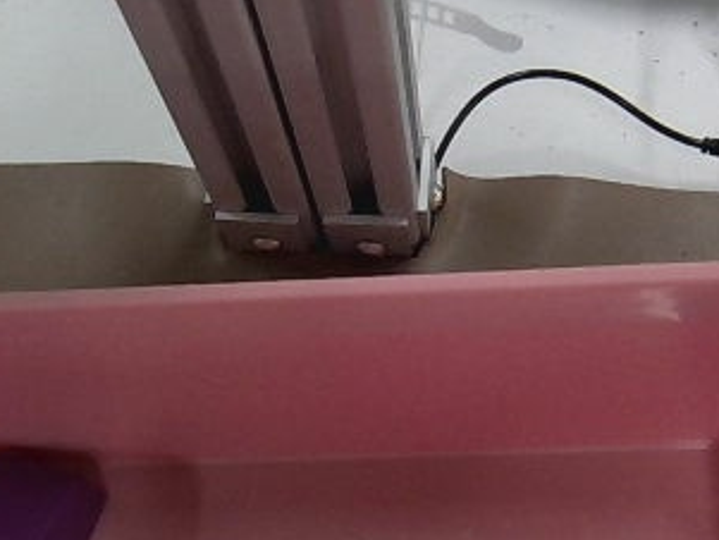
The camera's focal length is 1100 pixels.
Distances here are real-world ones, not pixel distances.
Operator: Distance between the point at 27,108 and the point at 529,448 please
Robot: Around 32.3 cm
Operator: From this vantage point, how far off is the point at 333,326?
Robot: Around 25.1 cm
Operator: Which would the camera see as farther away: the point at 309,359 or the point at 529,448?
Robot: The point at 529,448
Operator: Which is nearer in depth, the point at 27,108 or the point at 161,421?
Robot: The point at 161,421
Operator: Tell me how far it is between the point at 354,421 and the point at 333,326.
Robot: Around 5.8 cm
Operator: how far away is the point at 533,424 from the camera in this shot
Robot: Around 30.1 cm
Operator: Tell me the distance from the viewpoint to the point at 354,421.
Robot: Around 30.1 cm
